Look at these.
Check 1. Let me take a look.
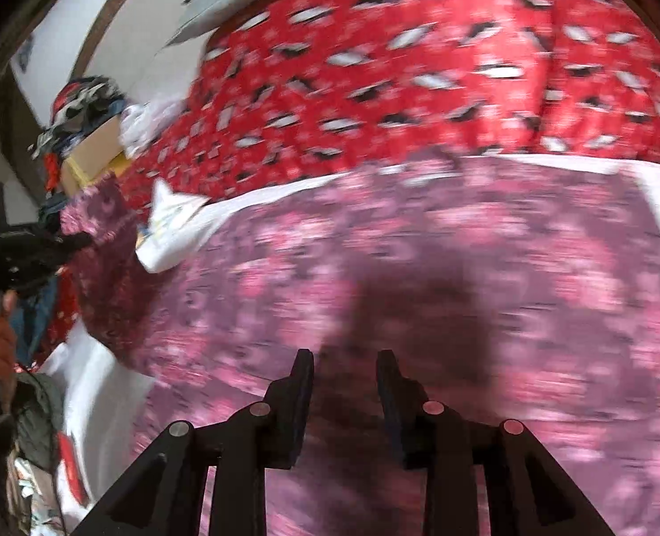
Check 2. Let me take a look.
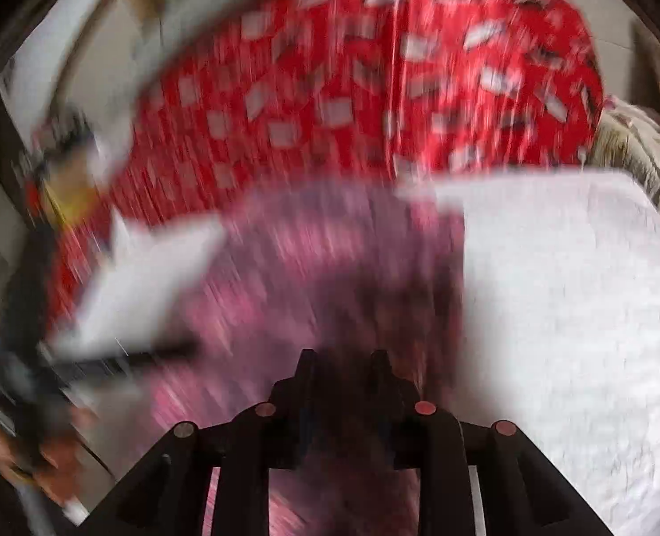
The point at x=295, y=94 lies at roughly 306 mm from the camera.
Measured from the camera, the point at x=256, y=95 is 317 mm away.
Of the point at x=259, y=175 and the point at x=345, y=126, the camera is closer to the point at x=345, y=126.
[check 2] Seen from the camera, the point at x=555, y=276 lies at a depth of 138 mm.
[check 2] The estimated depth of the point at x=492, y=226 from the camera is 191 mm.
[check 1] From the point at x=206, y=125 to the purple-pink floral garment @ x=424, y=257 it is 451 mm.
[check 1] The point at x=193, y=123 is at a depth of 409 mm.
